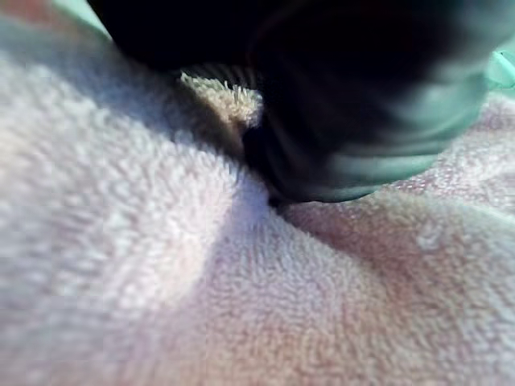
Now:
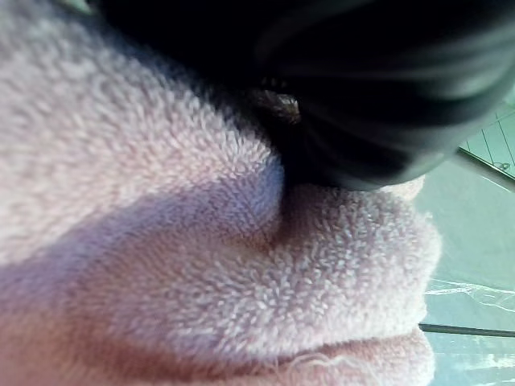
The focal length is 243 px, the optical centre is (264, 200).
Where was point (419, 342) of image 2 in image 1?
out of view
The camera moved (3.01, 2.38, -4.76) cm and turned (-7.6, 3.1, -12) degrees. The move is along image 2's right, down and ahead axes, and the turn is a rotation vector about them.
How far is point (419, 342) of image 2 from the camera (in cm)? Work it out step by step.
Same point in image 1: out of view, so can't triangulate
Depth by eye: about 6.7 cm
